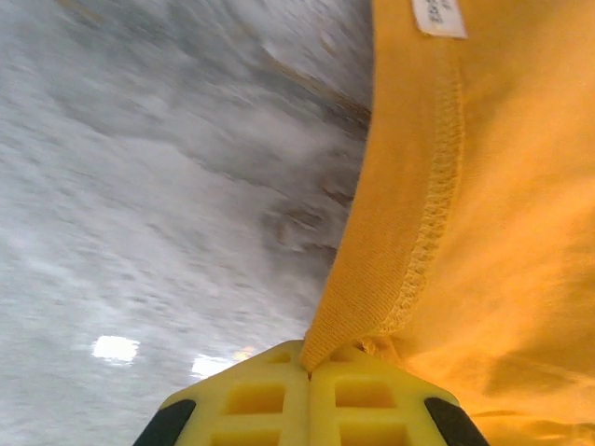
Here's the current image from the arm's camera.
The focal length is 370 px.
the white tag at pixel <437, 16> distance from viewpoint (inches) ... 5.4
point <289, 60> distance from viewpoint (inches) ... 5.5
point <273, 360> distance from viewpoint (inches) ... 3.1
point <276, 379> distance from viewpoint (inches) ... 2.8
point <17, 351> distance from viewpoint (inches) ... 5.4
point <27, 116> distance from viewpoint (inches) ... 5.0
